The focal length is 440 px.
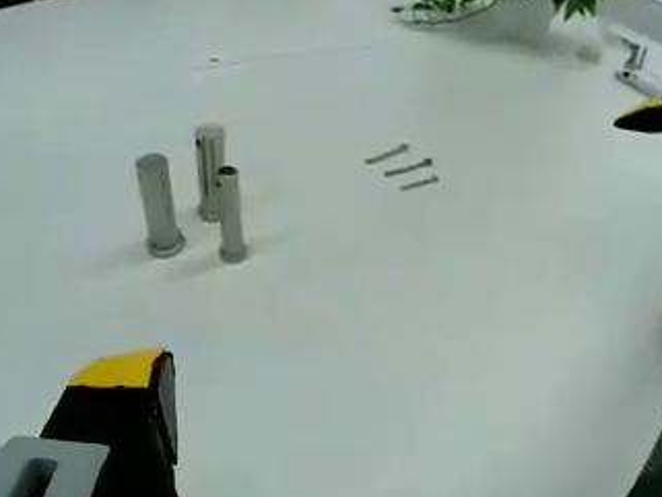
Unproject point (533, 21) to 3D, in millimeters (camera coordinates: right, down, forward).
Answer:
(420, -475, 759)

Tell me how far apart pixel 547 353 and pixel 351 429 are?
12.8 cm

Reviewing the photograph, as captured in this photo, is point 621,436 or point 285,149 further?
point 285,149

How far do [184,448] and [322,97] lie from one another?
0.38 m

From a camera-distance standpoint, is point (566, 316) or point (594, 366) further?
point (566, 316)

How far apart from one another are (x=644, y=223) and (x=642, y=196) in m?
0.06

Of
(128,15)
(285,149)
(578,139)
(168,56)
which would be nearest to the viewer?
(285,149)

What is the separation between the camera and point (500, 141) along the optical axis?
1.419 ft

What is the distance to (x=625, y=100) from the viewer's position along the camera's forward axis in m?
0.62

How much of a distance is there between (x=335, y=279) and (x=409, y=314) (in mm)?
51

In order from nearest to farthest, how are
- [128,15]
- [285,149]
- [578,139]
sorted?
[285,149], [578,139], [128,15]

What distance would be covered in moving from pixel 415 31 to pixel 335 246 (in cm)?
59.6

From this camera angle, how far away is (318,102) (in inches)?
17.83

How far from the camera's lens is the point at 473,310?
26.3cm

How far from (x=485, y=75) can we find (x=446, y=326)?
0.48 m

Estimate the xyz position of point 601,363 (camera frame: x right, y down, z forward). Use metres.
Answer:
(0.163, 0.081, 0.231)

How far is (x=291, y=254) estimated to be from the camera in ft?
0.94

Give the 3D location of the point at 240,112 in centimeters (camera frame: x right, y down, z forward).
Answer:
(-9.4, -13.2, 41.7)

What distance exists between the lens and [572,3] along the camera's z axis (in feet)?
2.49

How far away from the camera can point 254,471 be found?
0.600ft

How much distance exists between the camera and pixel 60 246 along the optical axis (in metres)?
0.26

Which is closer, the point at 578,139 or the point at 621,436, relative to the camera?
the point at 621,436

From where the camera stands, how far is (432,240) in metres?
0.31
